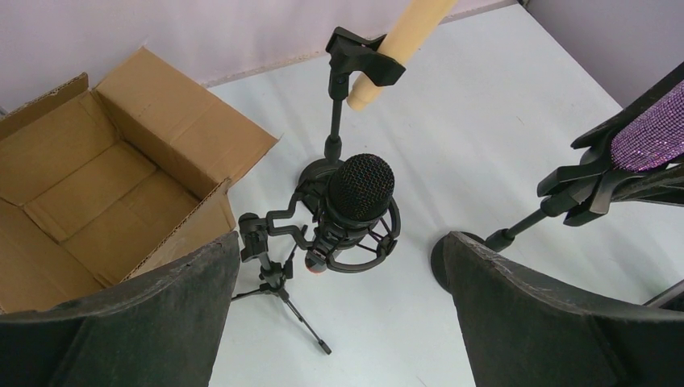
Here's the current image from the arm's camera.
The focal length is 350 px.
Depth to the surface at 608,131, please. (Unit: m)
0.299
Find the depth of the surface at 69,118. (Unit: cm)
51.9
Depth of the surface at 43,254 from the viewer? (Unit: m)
0.448
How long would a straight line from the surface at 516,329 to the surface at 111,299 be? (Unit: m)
0.097
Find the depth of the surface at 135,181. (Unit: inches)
23.0
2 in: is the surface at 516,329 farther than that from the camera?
yes
